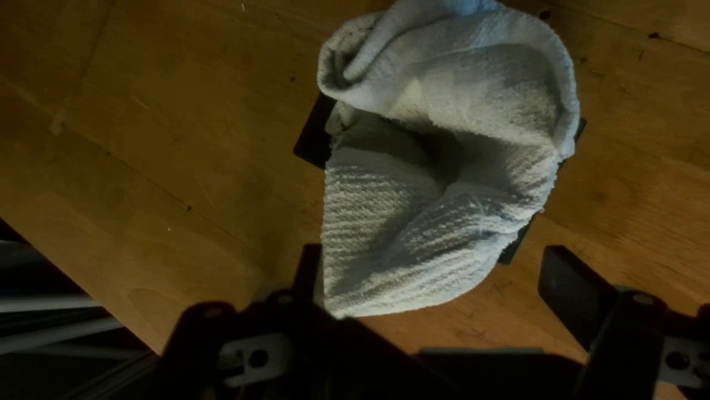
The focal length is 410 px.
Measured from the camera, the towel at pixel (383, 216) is 8 in away.
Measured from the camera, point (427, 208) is 8 in away.
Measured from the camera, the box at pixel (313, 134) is 10 in away.
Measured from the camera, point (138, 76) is 18 in away.
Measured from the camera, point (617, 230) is 12 in away.
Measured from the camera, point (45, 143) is 20 in away.
